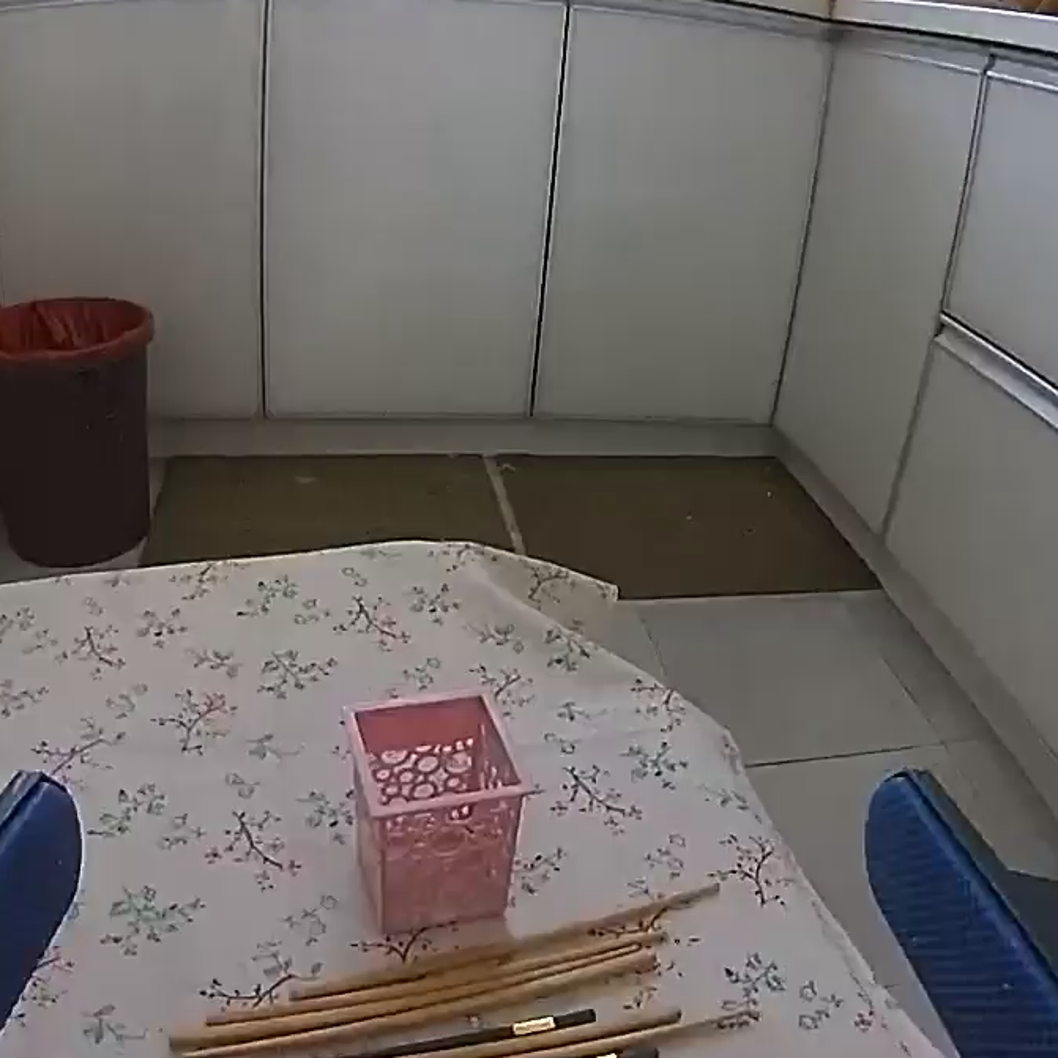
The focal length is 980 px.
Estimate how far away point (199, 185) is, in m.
1.21
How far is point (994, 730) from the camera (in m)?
0.99
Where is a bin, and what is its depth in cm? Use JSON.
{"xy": [52, 376], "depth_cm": 102.5}
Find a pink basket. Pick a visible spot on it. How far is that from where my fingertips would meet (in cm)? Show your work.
Where the fingertips would meet: pixel (476, 769), depth ≈ 13.1 cm
Pink basket: pixel (456, 852), depth ≈ 43.8 cm
Ahead = object depth - fingertip depth = 43.8 - 13.1 = 30.7 cm
Right of the fingertips ≈ -1.0 cm
Down from the fingertips ≈ 12.3 cm
Distance = √(ahead² + right² + down²) = √(30.7² + (-1.0)² + 12.3²) = 33.1 cm
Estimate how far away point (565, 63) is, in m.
1.19
